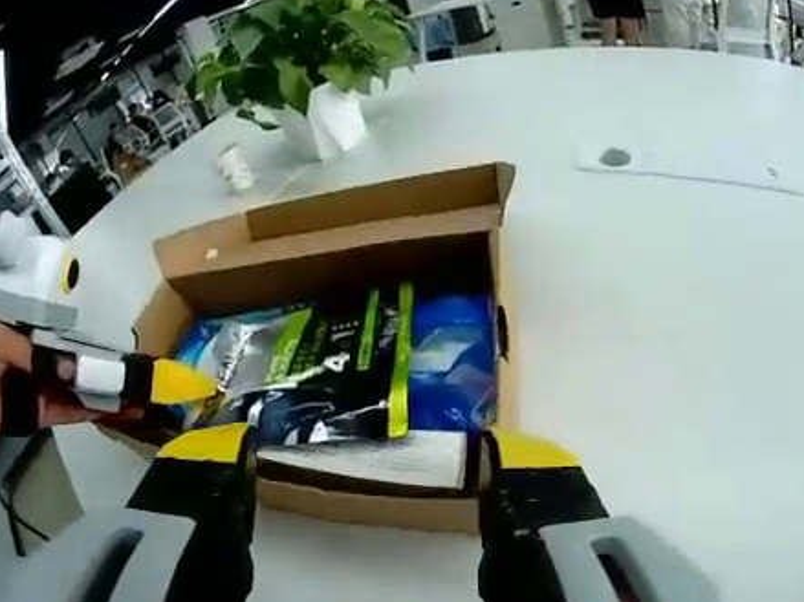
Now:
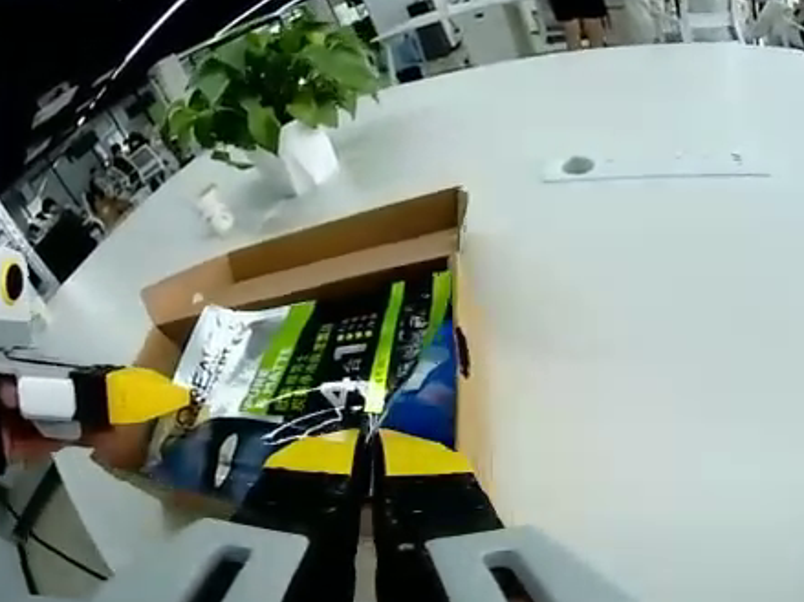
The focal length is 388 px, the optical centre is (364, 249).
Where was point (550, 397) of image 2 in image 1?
[579, 387]
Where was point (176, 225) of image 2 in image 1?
[194, 182]
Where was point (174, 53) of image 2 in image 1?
[204, 16]
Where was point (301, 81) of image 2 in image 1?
[334, 46]
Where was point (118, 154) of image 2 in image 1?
[137, 113]
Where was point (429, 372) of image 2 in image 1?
[460, 353]
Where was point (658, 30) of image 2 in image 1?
[694, 38]
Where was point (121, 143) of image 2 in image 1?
[144, 101]
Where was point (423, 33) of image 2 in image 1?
[457, 16]
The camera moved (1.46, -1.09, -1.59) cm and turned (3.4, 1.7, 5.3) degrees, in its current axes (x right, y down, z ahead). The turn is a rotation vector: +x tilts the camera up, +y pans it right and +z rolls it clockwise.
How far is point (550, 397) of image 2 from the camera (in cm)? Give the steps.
Same point in image 1: (579, 387)
Lens distortion: too large to triangulate
Depth: about 22.2 cm
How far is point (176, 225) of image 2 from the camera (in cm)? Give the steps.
Same point in image 1: (194, 182)
Lens distortion: too large to triangulate
Depth: about 92.1 cm
